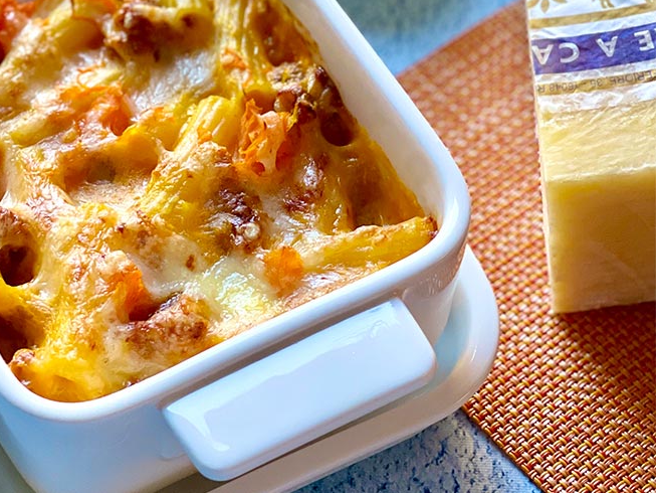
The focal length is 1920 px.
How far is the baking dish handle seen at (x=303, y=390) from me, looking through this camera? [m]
0.405 m from the camera.
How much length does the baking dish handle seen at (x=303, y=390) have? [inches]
Roughly 2.2 in.
